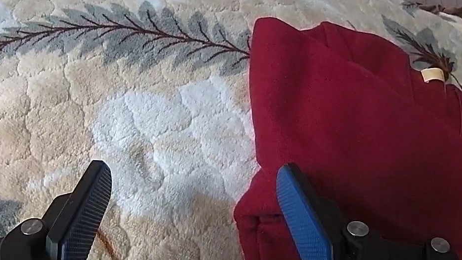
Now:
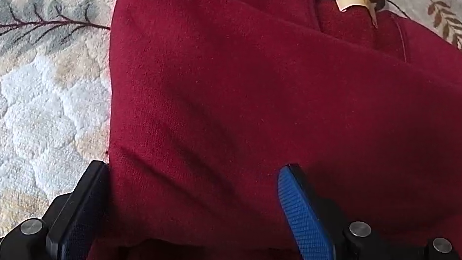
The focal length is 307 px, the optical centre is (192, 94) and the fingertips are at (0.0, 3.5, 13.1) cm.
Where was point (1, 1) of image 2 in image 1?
[163, 9]
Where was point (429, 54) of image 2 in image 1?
out of view
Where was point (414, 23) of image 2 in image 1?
out of view
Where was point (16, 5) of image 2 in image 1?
[180, 18]
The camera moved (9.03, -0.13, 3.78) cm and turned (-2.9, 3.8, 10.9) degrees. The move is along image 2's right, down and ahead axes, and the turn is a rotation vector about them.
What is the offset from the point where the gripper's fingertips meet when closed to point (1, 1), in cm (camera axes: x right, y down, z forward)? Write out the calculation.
In image 1: (163, 9)
Lens distortion: too large to triangulate
Depth by eye ≈ 18.9 cm
Right of the camera ≈ -14.2 cm
Down from the camera ≈ -7.0 cm
Offset = (right, down, depth) − fingertips = (-14.2, -7.0, 18.9) − (0.0, 3.5, 13.1) = (-14.2, -10.5, 5.8) cm
Is that point where the fingertips would close? no
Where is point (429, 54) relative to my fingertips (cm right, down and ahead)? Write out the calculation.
In image 1: out of view, so can't triangulate
Depth by eye ≈ 21.9 cm
Right of the camera ≈ 21.9 cm
Down from the camera ≈ -3.7 cm
Offset = (right, down, depth) − fingertips = (21.9, -3.7, 21.9) − (0.0, 3.5, 13.1) = (21.9, -7.2, 8.8) cm
Is that point where the fingertips would close? no
